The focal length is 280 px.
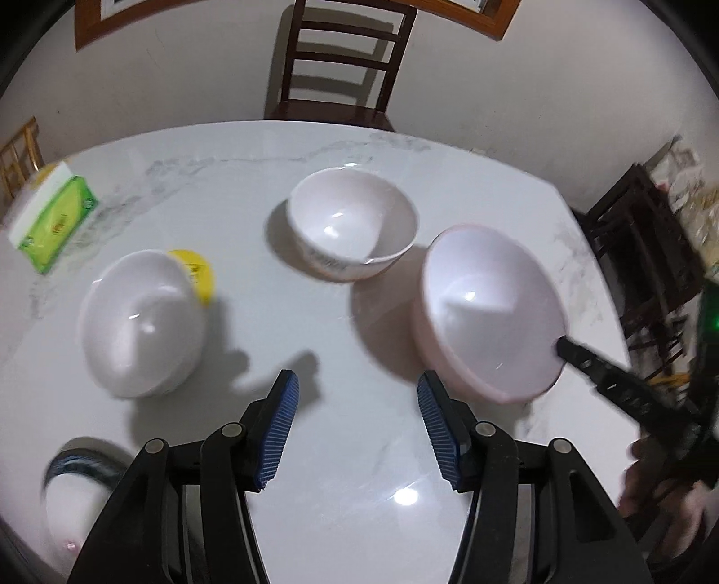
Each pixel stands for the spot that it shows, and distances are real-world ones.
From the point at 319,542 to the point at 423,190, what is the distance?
0.41 metres

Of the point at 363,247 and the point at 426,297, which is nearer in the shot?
the point at 426,297

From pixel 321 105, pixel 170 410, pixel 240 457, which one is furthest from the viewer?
pixel 321 105

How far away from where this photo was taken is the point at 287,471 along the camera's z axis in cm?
18.0

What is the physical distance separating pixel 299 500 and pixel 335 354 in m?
0.13

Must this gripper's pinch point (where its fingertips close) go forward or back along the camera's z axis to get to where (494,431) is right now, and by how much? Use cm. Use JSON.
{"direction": "back", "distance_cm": 6.1}

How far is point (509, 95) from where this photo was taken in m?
0.76

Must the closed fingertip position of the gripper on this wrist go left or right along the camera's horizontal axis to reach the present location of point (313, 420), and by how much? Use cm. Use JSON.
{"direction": "left", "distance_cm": 3.5}

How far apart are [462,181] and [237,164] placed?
337 mm

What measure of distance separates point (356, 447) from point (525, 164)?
1.52 meters

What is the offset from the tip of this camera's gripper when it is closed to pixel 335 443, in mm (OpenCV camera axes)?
(-17, 73, 68)

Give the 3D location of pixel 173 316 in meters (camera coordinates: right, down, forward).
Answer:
(-0.158, 0.009, 0.200)

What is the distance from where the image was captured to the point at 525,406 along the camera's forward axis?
0.799 feet

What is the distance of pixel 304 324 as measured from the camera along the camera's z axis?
23.6cm

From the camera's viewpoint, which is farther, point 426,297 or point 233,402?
point 233,402

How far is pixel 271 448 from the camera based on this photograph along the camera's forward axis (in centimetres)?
7.2

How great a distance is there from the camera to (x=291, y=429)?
19.6 cm

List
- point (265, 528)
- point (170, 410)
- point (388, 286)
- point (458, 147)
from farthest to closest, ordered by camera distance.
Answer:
1. point (458, 147)
2. point (388, 286)
3. point (170, 410)
4. point (265, 528)

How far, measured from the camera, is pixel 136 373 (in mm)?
180

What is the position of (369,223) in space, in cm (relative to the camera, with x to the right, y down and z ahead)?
(1.2, -8.9, 29.0)

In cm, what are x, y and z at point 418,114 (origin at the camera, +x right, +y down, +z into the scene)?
(23.6, -74.4, 87.5)

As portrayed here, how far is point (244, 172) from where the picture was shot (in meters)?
0.30

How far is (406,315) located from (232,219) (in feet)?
0.69

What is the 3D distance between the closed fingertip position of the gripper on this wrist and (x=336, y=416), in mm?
95

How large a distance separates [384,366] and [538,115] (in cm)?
134.7

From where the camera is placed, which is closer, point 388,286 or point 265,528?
point 265,528

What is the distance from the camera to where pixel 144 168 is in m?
0.28
